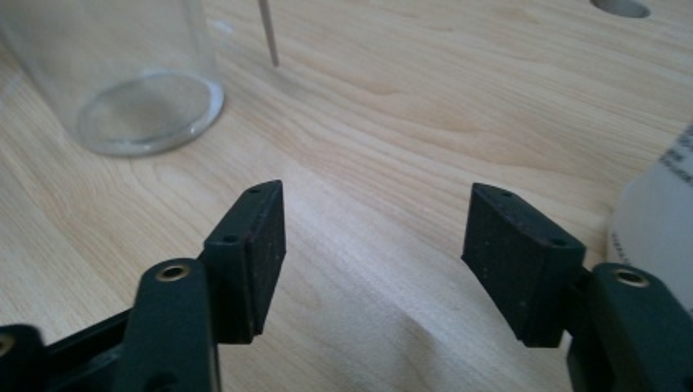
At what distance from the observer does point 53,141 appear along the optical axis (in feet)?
0.566

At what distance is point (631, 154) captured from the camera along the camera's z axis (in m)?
0.186

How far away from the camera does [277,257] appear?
0.310ft

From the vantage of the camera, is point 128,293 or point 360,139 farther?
point 360,139

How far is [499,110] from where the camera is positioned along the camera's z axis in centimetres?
20.5

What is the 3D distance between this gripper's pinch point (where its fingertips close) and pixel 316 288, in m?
0.038

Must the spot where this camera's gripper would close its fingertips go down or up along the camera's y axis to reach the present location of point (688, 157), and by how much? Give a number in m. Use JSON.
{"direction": "up", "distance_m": 0.017}

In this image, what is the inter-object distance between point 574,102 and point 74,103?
10.30 inches

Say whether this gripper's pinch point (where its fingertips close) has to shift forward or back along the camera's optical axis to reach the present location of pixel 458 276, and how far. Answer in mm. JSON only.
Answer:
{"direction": "forward", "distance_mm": 23}

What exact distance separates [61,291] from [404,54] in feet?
0.730

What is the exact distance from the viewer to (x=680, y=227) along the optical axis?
101 millimetres

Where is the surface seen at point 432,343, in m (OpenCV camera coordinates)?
(0.029, 0.050, 0.119)

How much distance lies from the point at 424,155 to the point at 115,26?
140mm

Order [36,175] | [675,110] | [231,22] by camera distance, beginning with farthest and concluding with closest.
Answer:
[231,22]
[675,110]
[36,175]

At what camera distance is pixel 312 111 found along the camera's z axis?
196mm

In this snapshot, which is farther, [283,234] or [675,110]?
[675,110]

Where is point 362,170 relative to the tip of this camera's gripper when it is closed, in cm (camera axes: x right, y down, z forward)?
(-0.1, -1.8, 5.7)

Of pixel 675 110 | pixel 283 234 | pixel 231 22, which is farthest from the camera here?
pixel 231 22

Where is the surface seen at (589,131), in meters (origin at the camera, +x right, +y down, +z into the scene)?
(0.136, -0.036, 0.197)

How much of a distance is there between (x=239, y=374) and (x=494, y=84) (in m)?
0.211

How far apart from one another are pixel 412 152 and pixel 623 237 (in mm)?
92

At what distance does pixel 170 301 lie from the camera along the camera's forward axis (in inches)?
2.28

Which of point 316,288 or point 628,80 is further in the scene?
point 628,80

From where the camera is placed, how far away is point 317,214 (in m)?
0.151

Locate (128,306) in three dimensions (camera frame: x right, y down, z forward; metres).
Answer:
(-0.076, 0.038, 0.123)

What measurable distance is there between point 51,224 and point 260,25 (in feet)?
0.612

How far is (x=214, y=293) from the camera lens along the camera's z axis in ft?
0.233
